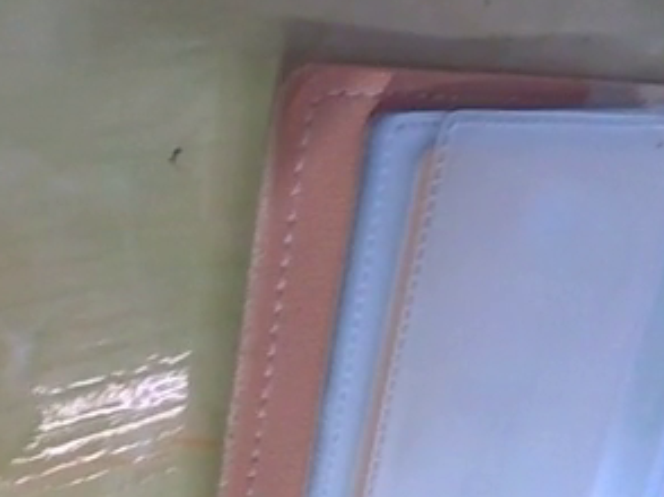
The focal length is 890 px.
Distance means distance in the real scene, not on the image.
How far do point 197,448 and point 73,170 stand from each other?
43 millimetres

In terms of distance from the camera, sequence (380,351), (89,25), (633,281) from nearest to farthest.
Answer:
(89,25), (380,351), (633,281)

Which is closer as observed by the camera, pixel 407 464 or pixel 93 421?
pixel 93 421

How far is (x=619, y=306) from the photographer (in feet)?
0.488

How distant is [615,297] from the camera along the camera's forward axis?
0.483 ft

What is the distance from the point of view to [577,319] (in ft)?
0.467

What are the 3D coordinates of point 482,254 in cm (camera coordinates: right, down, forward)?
(2.0, 0.1, 12.4)

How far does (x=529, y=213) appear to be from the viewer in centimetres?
12.7

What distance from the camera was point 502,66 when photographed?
0.433ft

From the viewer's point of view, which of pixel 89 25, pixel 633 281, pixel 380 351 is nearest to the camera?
pixel 89 25

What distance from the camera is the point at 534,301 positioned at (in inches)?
5.28

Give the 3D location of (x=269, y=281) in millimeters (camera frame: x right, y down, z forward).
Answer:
(-8, 4, 108)

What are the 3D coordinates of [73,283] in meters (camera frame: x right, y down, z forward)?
(-0.029, 0.004, 0.096)

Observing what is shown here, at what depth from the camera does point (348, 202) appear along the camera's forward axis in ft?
0.356

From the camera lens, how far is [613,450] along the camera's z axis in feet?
0.539

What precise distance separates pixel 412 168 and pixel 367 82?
12 millimetres

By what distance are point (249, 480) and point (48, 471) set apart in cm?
2.7

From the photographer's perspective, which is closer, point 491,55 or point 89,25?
point 89,25

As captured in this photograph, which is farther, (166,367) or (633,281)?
(633,281)

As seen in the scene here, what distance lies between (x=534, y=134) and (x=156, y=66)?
2.10 inches

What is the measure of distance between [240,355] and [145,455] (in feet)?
0.058

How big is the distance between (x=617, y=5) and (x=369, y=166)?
60 mm

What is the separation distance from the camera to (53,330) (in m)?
0.097
